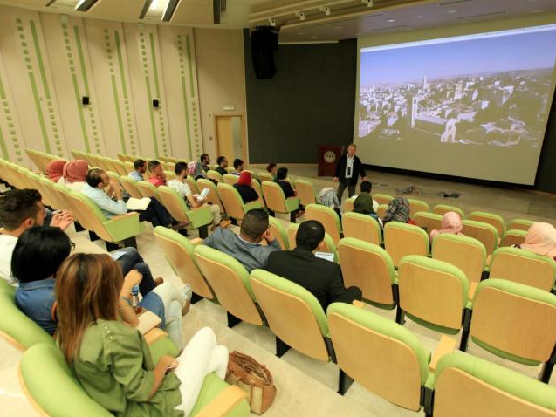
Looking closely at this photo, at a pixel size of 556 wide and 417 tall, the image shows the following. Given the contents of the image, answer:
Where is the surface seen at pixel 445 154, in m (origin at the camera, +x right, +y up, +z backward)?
(4.61, 1.48, -9.15)

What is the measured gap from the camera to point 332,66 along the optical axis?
452 inches

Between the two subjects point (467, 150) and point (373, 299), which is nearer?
point (373, 299)

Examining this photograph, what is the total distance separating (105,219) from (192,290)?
168 centimetres

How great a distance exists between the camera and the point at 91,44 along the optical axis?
9788mm

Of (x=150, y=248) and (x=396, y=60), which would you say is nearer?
(x=150, y=248)

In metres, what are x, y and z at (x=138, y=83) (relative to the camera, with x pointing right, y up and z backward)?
(-4.32, 3.89, -10.68)

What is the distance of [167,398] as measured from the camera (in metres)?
1.53

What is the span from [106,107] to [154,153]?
1875 mm

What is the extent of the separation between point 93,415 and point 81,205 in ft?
11.2

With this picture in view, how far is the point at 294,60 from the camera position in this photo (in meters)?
11.8

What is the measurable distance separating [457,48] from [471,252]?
755 centimetres

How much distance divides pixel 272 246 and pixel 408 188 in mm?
7088

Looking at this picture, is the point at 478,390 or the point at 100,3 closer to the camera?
the point at 478,390

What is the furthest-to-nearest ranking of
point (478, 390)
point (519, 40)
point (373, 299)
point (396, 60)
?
1. point (396, 60)
2. point (519, 40)
3. point (373, 299)
4. point (478, 390)

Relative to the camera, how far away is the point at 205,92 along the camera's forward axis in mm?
11744

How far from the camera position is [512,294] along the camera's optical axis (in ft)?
6.20

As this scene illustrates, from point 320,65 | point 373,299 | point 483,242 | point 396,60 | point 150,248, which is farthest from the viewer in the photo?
point 320,65

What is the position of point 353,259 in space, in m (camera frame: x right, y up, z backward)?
(0.62, -0.41, -2.73)

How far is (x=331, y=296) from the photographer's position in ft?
7.26

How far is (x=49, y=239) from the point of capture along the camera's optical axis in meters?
1.80

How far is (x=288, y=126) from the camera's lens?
12.3 m

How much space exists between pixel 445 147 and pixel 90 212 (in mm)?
8637
